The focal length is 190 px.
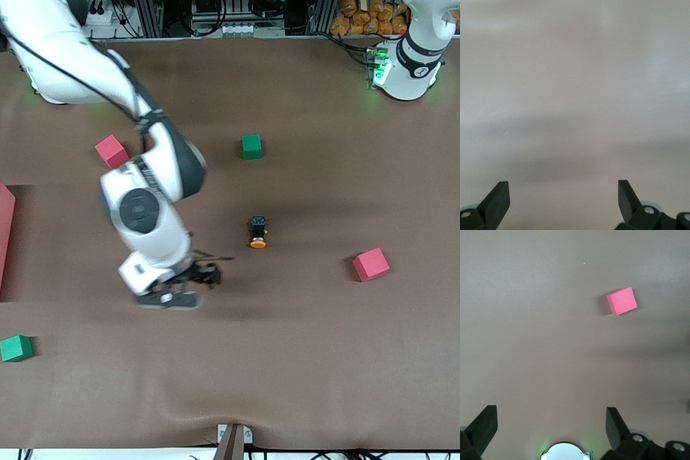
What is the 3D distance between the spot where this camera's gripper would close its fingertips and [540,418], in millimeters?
567

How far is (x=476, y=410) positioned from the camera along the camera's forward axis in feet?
2.203

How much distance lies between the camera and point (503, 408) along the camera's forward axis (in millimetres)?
669

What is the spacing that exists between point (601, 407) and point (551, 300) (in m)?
0.410

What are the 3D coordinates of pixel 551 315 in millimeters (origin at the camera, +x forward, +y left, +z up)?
(584, 76, 93)

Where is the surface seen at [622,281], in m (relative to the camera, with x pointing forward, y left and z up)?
(0.560, -0.139, 0.187)

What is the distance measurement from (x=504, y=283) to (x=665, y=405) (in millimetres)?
676

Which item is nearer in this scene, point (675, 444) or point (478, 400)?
point (675, 444)

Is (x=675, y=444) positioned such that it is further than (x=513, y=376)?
No

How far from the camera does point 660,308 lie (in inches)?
22.82

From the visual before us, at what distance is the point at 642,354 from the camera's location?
61.7 centimetres

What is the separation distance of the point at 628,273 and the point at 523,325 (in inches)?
14.06

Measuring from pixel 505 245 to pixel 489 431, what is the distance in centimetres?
55.3

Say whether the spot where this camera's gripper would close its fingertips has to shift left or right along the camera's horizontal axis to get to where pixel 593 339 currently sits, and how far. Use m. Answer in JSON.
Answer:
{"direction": "right", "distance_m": 0.077}

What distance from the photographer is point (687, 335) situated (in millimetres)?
602

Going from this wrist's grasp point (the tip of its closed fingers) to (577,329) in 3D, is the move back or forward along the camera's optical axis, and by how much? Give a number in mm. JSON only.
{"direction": "forward", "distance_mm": 433}

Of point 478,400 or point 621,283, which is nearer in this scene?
point 621,283

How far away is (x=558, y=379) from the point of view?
63.9 cm

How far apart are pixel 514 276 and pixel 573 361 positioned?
32.6 centimetres

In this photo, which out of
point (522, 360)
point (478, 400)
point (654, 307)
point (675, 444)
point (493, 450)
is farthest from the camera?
point (493, 450)

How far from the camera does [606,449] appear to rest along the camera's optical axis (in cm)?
71.3

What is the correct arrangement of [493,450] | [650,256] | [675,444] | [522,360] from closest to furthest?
[675,444], [650,256], [522,360], [493,450]

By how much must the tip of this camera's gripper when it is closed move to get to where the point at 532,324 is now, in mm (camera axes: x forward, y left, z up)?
(429, 116, 129)

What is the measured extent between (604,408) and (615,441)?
22.44 inches

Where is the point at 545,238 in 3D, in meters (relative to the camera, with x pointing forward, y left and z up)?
(0.529, 0.087, 0.306)

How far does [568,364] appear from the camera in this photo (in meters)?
0.625

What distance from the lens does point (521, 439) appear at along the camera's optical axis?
703 mm
